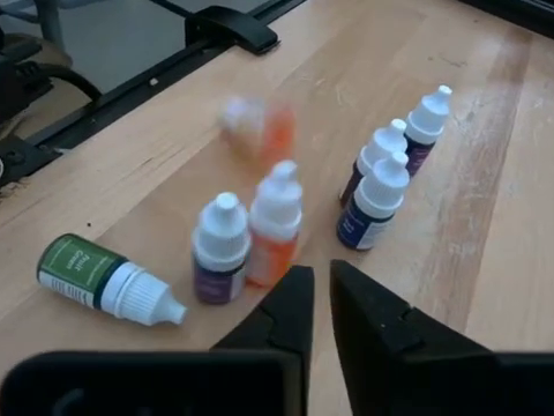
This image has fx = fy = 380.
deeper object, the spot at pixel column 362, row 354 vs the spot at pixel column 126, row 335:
The spot at pixel column 126, row 335
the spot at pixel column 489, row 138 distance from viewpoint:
23.0 centimetres
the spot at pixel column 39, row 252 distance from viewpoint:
13.6 centimetres
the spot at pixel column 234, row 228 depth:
10.6 centimetres
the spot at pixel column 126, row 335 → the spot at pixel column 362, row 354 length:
8.5 centimetres
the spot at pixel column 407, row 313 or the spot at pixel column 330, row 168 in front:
The spot at pixel column 407, row 313
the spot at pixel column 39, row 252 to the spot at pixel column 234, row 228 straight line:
8.1 centimetres
